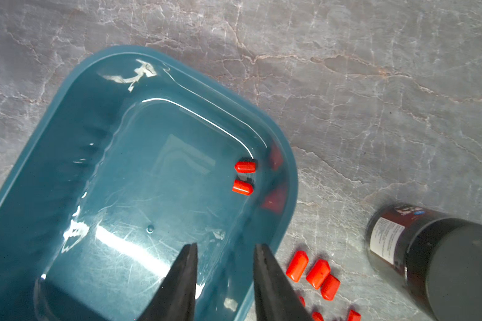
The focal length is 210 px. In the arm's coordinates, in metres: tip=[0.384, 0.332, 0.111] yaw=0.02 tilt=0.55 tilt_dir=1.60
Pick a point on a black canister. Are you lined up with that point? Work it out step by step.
Black canister: pixel (447, 259)
Going straight down, the gripper lands at: (225, 209)
Offset right in the image ≈ 0.141 m
Offset up in the image ≈ -0.016 m
Image right, in the arm's axes = (cos(yaw), sin(yaw)) = (cos(0.02), sin(0.02)) = (1.000, 0.020)
Image up, in the arm's axes = (-sin(yaw), cos(yaw)) = (-0.020, 1.000)
Move = offset right * image right + offset up * image up = 0.141 * (1.000, 0.020) + (-0.016) * (-0.020, 1.000) = (0.141, -0.013) m
New position = tip + move = (0.384, 0.332) + (0.141, -0.013) = (0.525, 0.319) m
Distance to move = sqrt(0.141^2 + (-0.013)^2) = 0.142 m
Lined up (within 0.02 m)? 0.142 >= 0.02, so no
